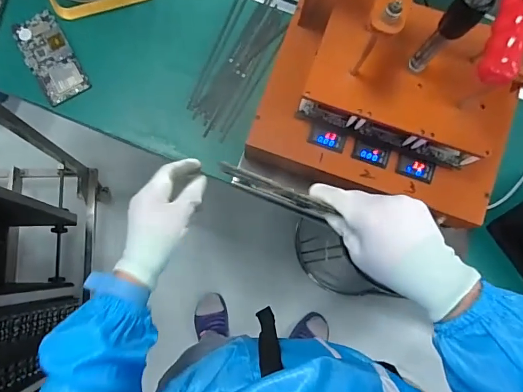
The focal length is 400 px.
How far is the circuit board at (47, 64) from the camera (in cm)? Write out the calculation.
Edge pixels: (28, 19), (71, 98)
Physical size ≈ 14.5 cm
Size in the image = √((71 − 28)² + (98 − 19)²) = 90 px
Depth = focal length × physical size / size in the image = 400 × 14.5 / 90 = 64.4 cm
